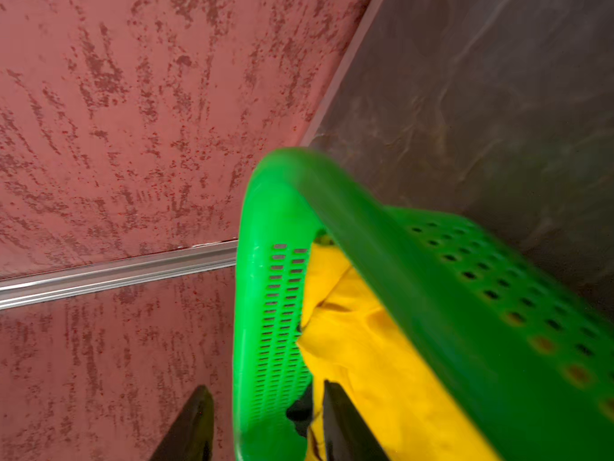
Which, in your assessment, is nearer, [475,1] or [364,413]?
[475,1]

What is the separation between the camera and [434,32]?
0.538ft

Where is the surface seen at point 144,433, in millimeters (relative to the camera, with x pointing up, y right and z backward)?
(-285, -245, -421)

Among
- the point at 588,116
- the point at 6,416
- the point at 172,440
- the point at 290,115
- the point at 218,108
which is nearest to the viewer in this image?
the point at 172,440

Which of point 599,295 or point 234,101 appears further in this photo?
point 234,101

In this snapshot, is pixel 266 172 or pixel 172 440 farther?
pixel 266 172

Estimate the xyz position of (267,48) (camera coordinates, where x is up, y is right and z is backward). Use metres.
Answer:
(0.130, -0.032, -0.230)

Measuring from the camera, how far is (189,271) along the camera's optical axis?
535mm

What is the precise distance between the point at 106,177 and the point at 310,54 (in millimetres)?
230

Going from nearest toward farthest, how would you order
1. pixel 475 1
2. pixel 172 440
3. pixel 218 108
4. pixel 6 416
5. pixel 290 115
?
pixel 172 440 < pixel 475 1 < pixel 218 108 < pixel 290 115 < pixel 6 416

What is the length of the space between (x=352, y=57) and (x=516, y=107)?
0.135 meters

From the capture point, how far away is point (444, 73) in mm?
162

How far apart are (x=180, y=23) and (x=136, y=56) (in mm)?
38

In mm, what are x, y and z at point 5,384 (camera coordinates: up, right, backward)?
(-208, -438, -376)

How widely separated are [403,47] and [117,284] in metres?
0.515

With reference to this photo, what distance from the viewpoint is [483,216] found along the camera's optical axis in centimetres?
15.5

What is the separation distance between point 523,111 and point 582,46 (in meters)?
0.023

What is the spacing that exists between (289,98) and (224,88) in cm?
6.6

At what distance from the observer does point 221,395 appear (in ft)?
1.579

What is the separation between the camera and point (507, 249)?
0.440 ft

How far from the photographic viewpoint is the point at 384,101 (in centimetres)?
20.1

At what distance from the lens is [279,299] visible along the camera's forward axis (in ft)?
0.648

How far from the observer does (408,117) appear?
0.185 metres
